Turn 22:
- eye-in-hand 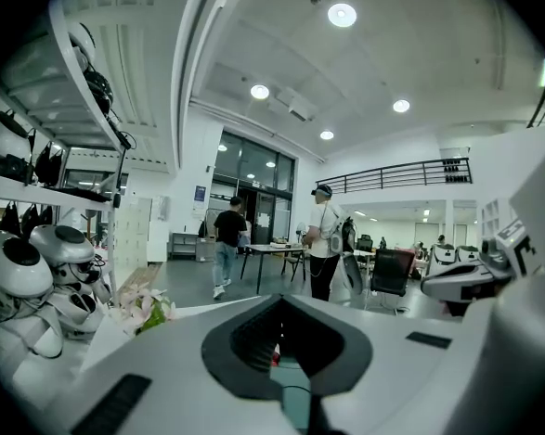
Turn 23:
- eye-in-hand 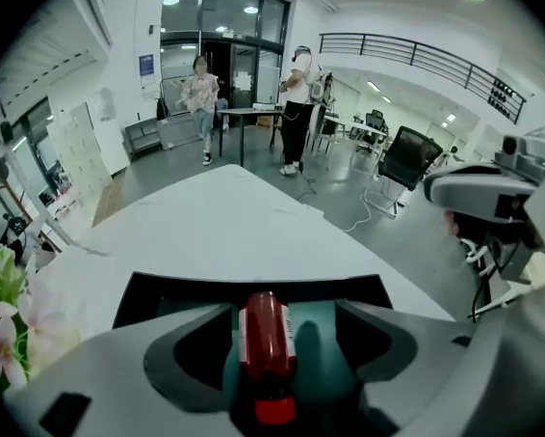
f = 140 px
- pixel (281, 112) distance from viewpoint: 1.7m.
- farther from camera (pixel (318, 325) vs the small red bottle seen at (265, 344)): Pixel (318, 325).
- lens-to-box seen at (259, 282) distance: 0.1m.
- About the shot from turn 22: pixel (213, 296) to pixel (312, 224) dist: 1.8m.
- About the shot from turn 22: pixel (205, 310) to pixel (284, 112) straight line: 5.8m.
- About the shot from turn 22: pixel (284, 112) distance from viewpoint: 4.4m.
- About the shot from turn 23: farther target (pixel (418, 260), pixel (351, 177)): Pixel (351, 177).
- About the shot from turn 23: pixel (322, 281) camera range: 0.1m.
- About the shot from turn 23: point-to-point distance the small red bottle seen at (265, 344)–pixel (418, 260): 1.8m.
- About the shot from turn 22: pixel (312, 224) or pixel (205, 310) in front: Pixel (205, 310).
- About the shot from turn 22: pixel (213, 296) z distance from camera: 1.8m.
